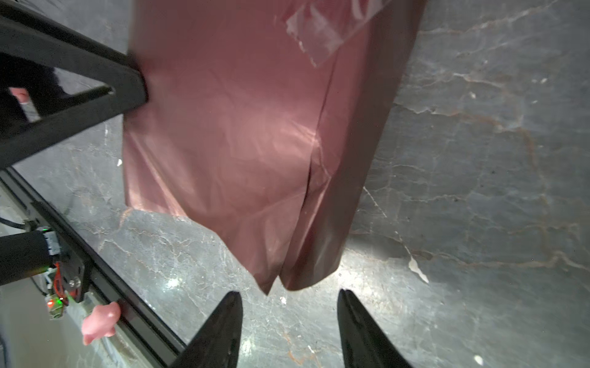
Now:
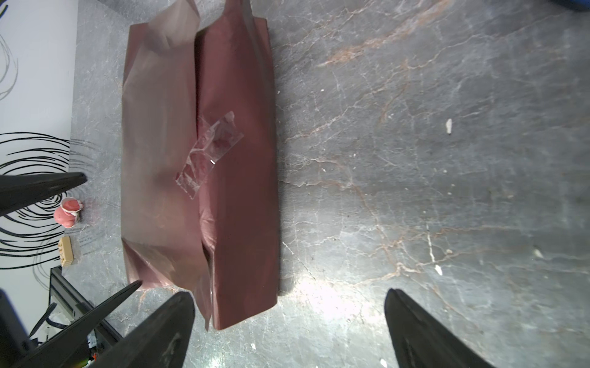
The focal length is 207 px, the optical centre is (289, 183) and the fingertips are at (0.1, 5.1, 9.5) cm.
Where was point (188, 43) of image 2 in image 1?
out of view
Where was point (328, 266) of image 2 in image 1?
[432, 232]
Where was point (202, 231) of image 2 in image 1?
[320, 135]
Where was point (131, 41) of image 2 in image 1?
out of view
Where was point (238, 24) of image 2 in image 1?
out of view
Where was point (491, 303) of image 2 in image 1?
out of view
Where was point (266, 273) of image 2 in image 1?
[344, 223]
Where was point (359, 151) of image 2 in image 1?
[557, 76]
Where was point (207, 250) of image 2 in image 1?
[312, 172]
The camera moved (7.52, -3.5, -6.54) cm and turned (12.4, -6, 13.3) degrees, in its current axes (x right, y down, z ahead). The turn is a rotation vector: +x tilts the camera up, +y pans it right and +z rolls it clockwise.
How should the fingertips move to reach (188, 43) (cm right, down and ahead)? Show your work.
Same point in image 1: out of view, so can't triangulate
Estimated depth ~ 14.5 cm
Right of the camera ~ -7.1 cm
Down from the camera ~ -9.2 cm
Offset = (right, down, depth) - fingertips = (-7.1, -9.2, 14.5) - (0.1, 5.1, 9.5) = (-7.2, -14.3, 5.0) cm
Between the fingers? no
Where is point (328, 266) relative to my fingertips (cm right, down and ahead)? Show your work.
Same point in image 1: (432, 232)
Lens distortion: small
With the camera's turn undone = (432, 232) rotated by (-12.4, 6, -13.3) degrees = (492, 245)
Parallax in x = 492 - 328 = 164 px
Pixels from centre = 492 - 289 = 203 px
Depth = (focal length * move right - pixels from centre * move ahead) / parallax = (207 * 7.52 - 203 * (-6.54)) / 164 = (1556.64 - (-1327.62)) / 164 = 2884.26 / 164 = 17.6 cm
Right of the camera ~ 3.4 cm
Down from the camera ~ 6.6 cm
Offset = (right, down, depth) - fingertips = (3.4, 6.6, 17.6) - (0.1, 5.1, 9.5) = (3.3, 1.5, 8.1) cm
Between the fingers? no
